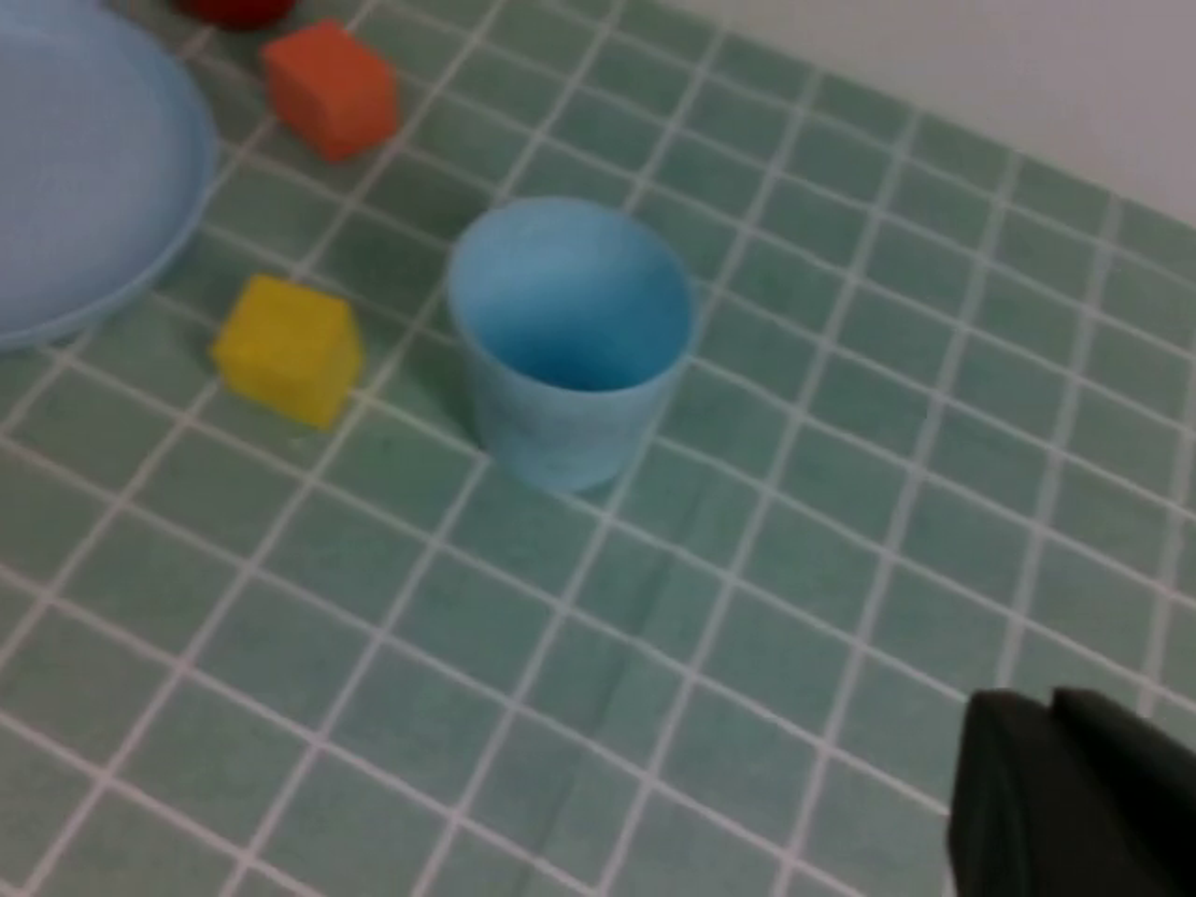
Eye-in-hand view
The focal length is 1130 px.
Test: the yellow cube located at (288, 350) width greater than 3.1 centimetres? Return a boolean. true
Do you know how wide the light-blue cup is? Edge to edge, the light-blue cup spans 7.4 centimetres.
Need depth of the light-blue cup from the camera. Measured from the camera, the light-blue cup is 41.2 centimetres away.
How far is the orange cube located at (331, 83) from me, looking through this camera? The z-distance from the camera to the orange cube located at (331, 83) is 44.3 centimetres.
